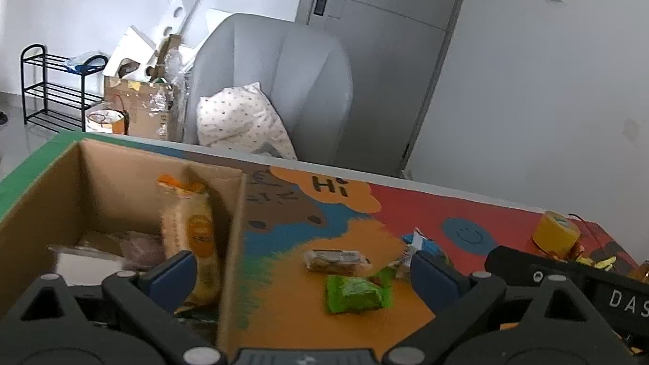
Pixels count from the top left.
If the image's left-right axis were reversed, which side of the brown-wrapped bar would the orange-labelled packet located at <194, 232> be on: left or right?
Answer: Right.
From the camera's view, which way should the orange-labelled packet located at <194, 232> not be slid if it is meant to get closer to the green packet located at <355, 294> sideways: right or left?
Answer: Left.
